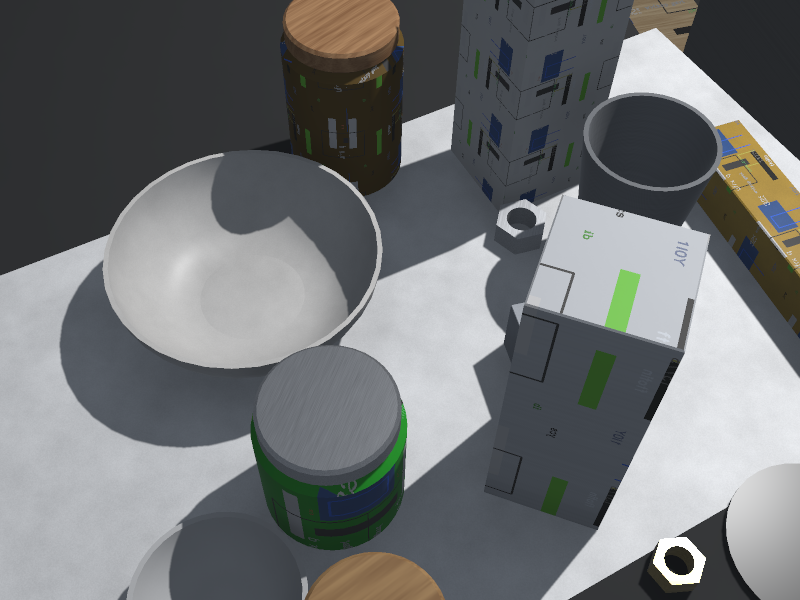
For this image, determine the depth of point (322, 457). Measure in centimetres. 45.2 centimeters
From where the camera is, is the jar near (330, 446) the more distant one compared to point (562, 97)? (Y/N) N
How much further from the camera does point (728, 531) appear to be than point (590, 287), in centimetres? 13.4 centimeters
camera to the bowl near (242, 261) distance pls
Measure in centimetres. 63.7 centimeters
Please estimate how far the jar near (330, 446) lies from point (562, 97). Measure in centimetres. 28.2 centimeters
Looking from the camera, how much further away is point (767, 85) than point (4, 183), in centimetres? 42.1 centimeters
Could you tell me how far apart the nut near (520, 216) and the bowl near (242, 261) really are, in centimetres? 19.5 centimeters
